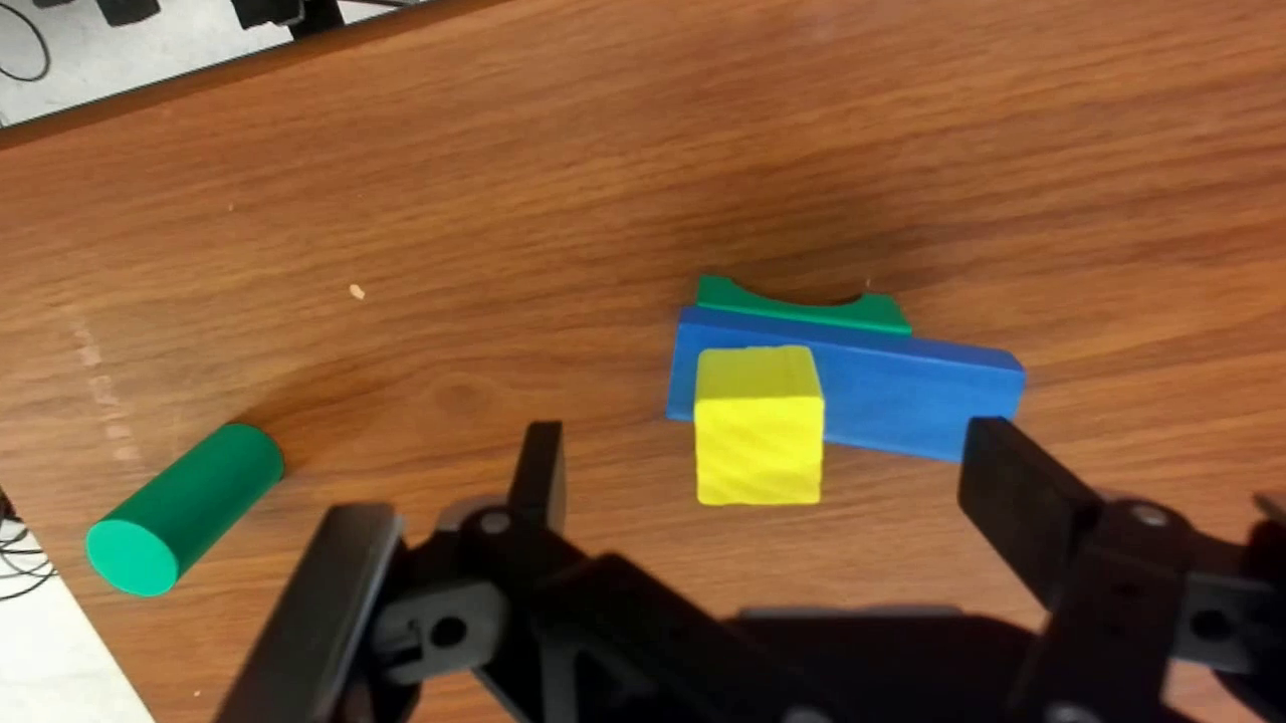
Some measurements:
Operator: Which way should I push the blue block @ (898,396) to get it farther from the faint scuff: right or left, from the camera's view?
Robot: right
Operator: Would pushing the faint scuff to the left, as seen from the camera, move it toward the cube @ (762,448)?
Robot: no
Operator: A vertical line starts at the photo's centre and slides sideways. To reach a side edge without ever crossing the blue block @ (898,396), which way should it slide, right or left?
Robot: left
